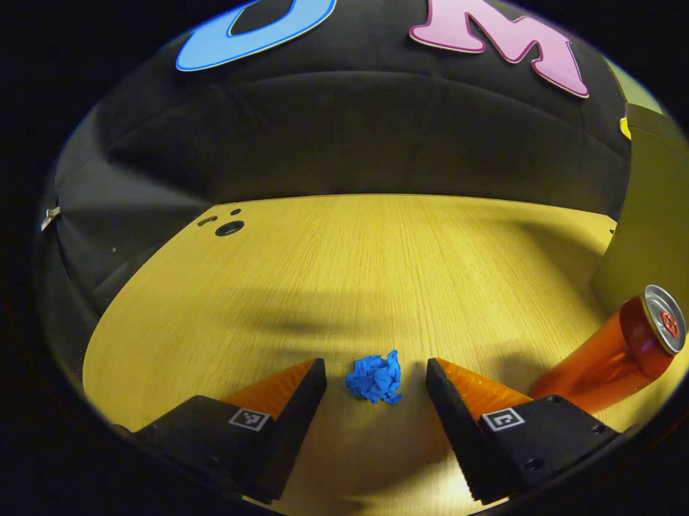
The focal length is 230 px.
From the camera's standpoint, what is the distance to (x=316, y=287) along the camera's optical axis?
221 millimetres

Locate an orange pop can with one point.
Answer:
(618, 351)

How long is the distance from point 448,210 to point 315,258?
0.245 metres

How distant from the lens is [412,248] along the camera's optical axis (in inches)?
10.48

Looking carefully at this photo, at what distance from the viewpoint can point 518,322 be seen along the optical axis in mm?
157

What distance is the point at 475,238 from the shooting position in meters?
0.277

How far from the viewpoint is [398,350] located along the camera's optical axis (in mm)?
155

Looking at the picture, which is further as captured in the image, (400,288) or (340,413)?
(400,288)

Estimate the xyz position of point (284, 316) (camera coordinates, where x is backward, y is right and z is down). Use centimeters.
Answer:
(-19.3, -5.4, 5.8)

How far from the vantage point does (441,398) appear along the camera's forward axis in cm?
9.5

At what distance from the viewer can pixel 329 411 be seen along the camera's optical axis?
0.119 m

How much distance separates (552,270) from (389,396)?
268 millimetres

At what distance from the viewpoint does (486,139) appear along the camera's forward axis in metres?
0.272

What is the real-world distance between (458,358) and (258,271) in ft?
0.728

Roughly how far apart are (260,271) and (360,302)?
124mm

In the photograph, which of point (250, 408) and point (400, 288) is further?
point (400, 288)

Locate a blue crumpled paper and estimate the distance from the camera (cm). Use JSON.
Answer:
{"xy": [375, 378], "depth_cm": 12.6}

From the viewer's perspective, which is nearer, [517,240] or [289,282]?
[289,282]

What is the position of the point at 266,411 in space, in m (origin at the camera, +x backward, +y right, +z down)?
(-0.076, -0.037, 0.075)
